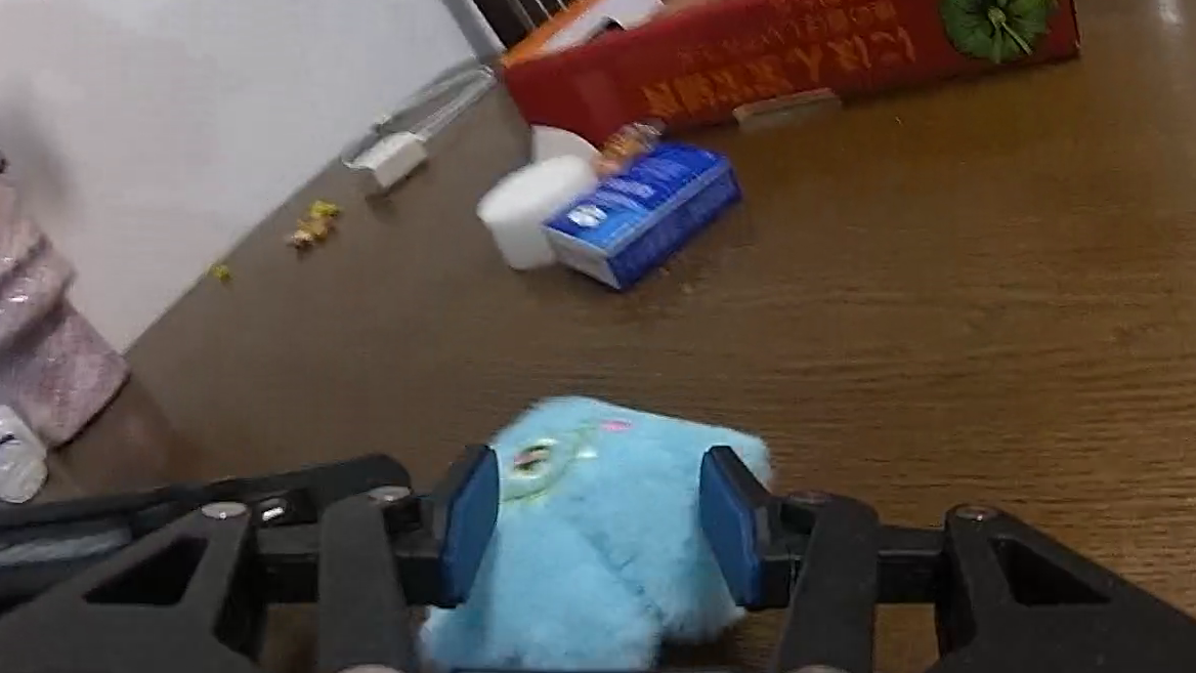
- If the red cardboard box at (x=854, y=32) were pushed a little toward the left edge of the frame, would it get farther from the centre?
a: yes b: no
- b
- If the fluffy light-blue plush toy and the blue tissue pack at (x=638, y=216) were slid sideways until both sat on one line of sight from the camera, which would block the view of the other, the blue tissue pack or the fluffy light-blue plush toy?
a: the fluffy light-blue plush toy b: the blue tissue pack
- a
- If the fluffy light-blue plush toy and the blue tissue pack were slid sideways until both sat on one line of sight from the camera, which would block the view of the other, the fluffy light-blue plush toy or the blue tissue pack?
a: the fluffy light-blue plush toy b: the blue tissue pack
- a
